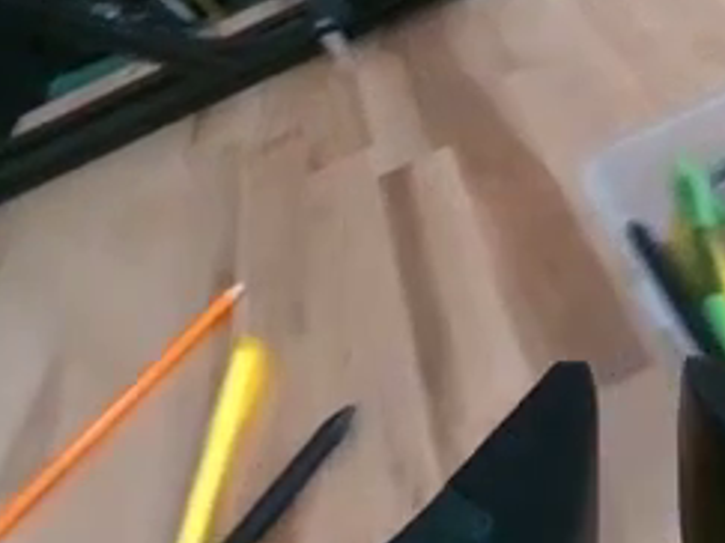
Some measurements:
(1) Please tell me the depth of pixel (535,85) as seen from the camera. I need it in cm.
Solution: 54.8 cm
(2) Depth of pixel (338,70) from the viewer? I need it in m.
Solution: 0.697 m
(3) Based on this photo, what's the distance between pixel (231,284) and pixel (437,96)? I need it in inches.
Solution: 6.8 in
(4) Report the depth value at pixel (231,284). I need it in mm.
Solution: 532 mm
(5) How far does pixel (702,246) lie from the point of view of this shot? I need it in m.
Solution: 0.349 m
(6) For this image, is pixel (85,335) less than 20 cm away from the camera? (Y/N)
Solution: N
